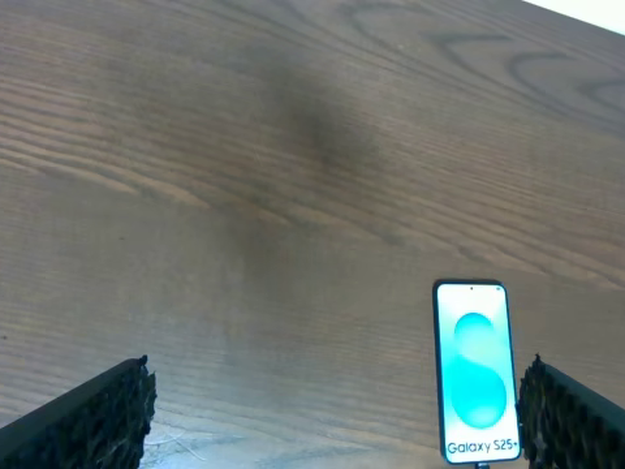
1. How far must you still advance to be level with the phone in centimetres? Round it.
23 cm
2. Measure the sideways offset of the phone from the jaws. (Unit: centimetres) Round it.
Right 12 cm
